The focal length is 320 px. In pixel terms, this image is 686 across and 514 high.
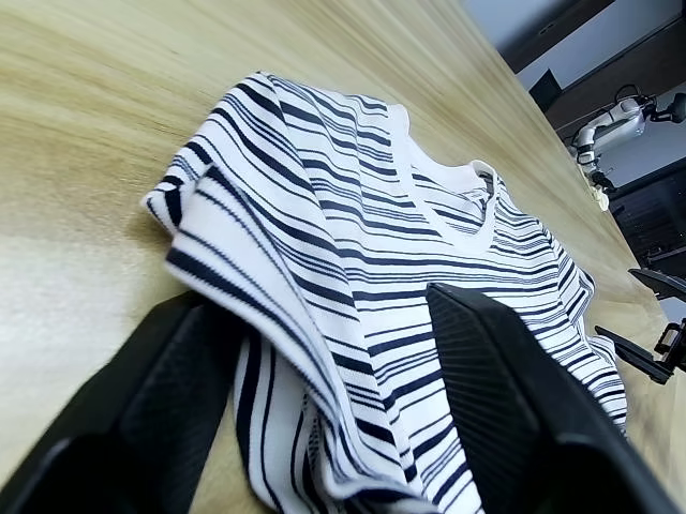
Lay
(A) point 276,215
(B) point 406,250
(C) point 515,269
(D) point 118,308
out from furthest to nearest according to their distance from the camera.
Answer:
(C) point 515,269 > (B) point 406,250 > (A) point 276,215 > (D) point 118,308

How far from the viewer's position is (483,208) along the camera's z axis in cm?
27.4

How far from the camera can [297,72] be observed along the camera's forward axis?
18.1 centimetres

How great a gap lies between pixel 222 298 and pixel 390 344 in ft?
0.291

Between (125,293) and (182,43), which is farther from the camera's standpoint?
(182,43)

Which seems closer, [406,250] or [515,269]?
[406,250]

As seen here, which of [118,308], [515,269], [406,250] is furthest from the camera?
[515,269]

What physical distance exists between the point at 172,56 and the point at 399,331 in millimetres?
146

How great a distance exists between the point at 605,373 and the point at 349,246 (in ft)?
0.975

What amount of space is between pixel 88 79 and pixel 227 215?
0.076 m

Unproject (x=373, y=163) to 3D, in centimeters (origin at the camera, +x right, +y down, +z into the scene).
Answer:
(1.6, -6.6, 19.0)

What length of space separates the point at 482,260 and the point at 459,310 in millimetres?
174

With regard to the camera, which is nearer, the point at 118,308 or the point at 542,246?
the point at 118,308

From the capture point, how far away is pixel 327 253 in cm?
11.9

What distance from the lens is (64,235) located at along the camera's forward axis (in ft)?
0.273

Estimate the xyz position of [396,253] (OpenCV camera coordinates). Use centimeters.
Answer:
(2.6, -1.1, 16.5)

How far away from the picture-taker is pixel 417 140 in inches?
10.16

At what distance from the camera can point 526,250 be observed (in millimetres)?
288

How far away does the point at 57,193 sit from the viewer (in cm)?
8.5

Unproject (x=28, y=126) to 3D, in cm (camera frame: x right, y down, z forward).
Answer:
(-8.5, -4.0, 8.5)

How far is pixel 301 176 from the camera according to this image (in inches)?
5.04

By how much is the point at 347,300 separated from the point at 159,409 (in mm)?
80

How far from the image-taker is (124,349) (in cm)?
6.1
